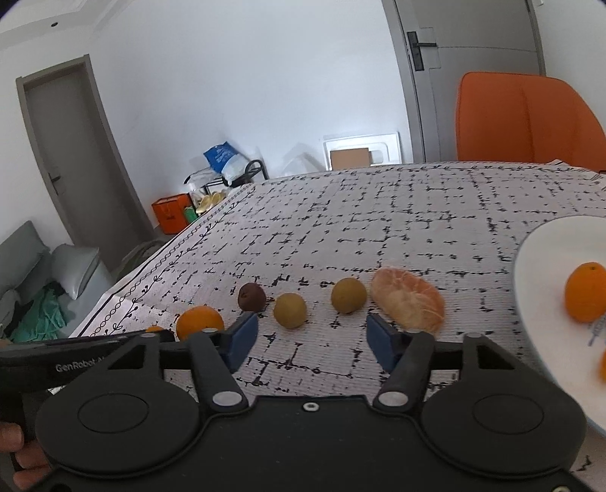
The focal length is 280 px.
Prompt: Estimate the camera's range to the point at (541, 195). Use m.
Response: About 0.26 m.

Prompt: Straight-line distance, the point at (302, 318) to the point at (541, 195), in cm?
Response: roughly 32 cm

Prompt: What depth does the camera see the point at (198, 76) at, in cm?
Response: Estimated at 163 cm.

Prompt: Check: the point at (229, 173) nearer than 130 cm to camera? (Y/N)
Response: N.

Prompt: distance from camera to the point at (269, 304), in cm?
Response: Close to 24 cm.

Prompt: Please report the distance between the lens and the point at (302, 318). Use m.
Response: 0.20 m from the camera.

